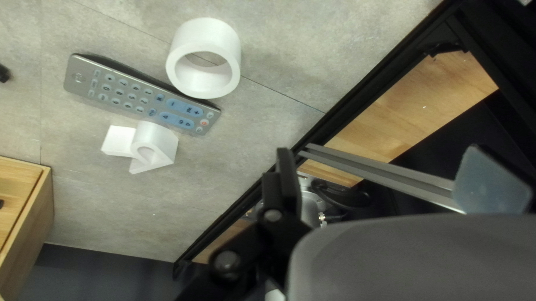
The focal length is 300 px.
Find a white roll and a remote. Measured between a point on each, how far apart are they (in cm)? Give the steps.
White roll: at (205, 34), depth ≈ 25.4 cm
Remote: at (101, 79), depth ≈ 28.9 cm
Difference in the image plane ≈ 11.1 cm
Depth difference = 28.9 − 25.4 = 3.5 cm
Straight-line distance = √(difference in the image plane² + depth difference²) = √(11.1² + 3.5²) = 11.6 cm
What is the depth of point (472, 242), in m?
0.078
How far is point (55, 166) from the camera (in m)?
0.442
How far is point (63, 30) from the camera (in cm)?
27.7
